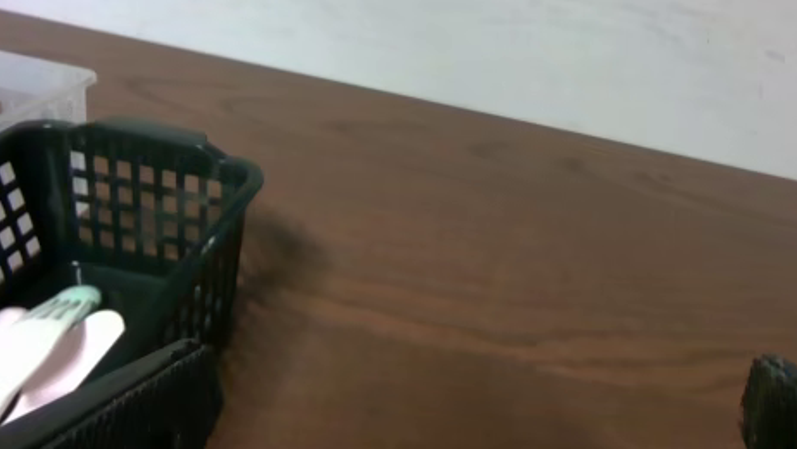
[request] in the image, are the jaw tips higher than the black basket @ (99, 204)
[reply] no
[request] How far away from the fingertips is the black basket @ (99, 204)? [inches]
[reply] 11.4 inches
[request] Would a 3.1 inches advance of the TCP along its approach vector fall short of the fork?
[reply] yes
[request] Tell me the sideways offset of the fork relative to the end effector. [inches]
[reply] left by 8.1 inches
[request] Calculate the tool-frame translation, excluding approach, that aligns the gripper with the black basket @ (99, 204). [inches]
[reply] left by 8.1 inches / down by 2.4 inches
